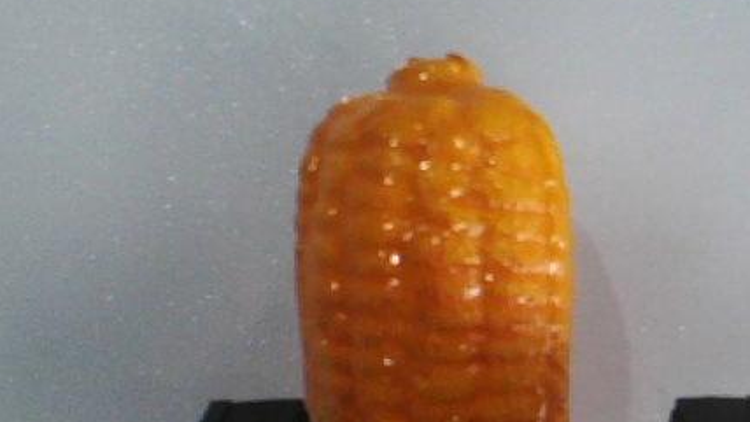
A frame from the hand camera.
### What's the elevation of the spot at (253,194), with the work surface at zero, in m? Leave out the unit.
0.000

